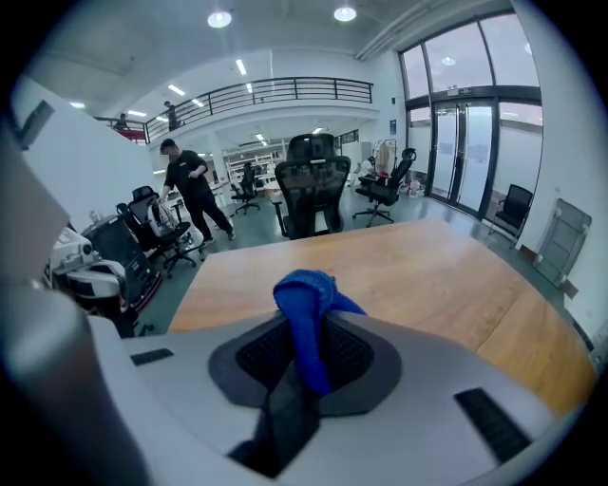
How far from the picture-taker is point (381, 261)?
0.360 m

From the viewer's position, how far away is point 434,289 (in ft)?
0.827

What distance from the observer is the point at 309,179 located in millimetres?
895

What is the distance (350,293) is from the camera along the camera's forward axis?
0.952ft

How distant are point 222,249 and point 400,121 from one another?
5.576m

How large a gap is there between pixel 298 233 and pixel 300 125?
18.074ft

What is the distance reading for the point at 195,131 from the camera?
3.189 meters

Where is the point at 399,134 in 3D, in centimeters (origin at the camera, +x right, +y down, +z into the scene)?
(280.1, -308.3, 321.7)

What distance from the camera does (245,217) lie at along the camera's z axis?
3.157 m

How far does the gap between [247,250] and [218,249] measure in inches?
79.60

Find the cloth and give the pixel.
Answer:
[307, 294]

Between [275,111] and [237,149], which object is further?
[237,149]

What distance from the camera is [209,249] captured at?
211.5cm

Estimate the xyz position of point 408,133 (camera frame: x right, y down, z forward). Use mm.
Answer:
(3145, -3174, 3164)

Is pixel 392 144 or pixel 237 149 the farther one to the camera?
pixel 237 149

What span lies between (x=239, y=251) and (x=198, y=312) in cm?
25.1

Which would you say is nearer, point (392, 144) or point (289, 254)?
point (289, 254)

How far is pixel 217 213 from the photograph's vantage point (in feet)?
6.751
